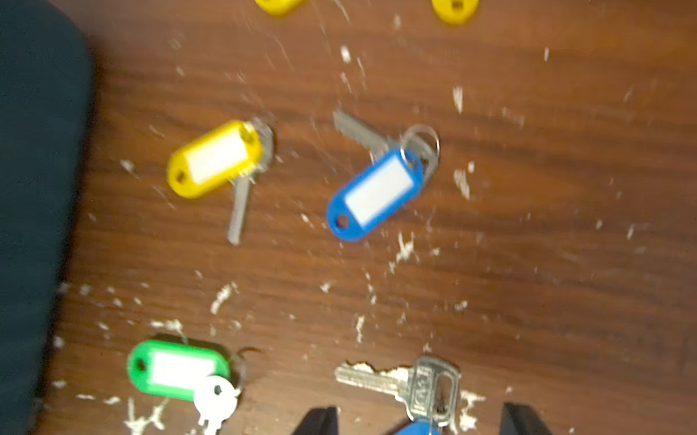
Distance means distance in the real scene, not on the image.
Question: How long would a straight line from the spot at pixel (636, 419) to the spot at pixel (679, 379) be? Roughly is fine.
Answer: approx. 2 centimetres

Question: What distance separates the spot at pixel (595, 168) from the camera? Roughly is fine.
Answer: approx. 15 centimetres

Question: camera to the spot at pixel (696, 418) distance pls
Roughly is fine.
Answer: approx. 13 centimetres

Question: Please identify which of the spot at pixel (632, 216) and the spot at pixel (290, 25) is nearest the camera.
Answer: the spot at pixel (632, 216)

